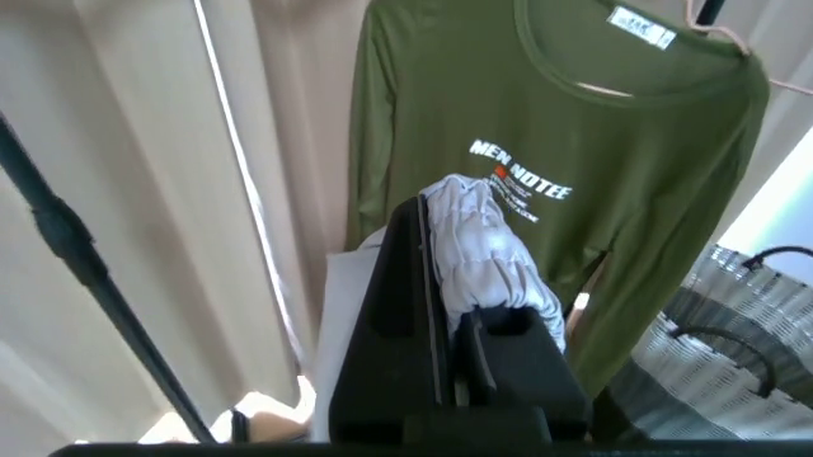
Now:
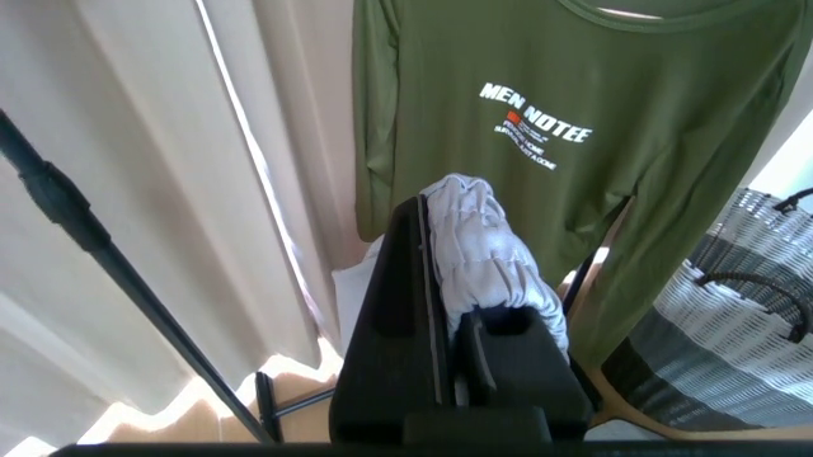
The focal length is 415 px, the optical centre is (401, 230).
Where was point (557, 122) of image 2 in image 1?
[539, 180]
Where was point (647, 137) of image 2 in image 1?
[622, 199]
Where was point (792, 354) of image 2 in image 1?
[761, 410]
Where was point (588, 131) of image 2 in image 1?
[568, 189]
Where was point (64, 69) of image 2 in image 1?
[77, 107]
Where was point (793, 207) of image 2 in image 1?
[759, 265]
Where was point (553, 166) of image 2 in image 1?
[535, 220]
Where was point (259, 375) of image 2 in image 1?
[236, 414]
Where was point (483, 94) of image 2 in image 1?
[472, 150]
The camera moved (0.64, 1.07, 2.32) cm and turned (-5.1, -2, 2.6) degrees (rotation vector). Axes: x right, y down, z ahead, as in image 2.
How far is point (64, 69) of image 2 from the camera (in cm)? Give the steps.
In image 1: (77, 107)
Lens distortion: small
With the camera's turn undone = (77, 107) rotated by (5.1, 2, -2.6) degrees = (85, 84)
Disparity in x = 85 - 64 = 21 px
Pixels from centre = 85 - 401 = -316 px
Depth = (focal length · move right - pixels from centre · move ahead) / disparity = (415 · 0.64 - (-316) · 2.32) / 21 = (265.6 - (-733.12)) / 21 = 998.72 / 21 = 47.6 cm
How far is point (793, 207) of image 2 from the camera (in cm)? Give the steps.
In image 1: (759, 265)
Lens distortion: small
With the camera's turn undone = (759, 265) rotated by (5.1, 2, -2.6) degrees = (785, 211)
Disparity in x = 785 - 793 = -8 px, too small to triangulate
Depth ≈ 83.8 cm
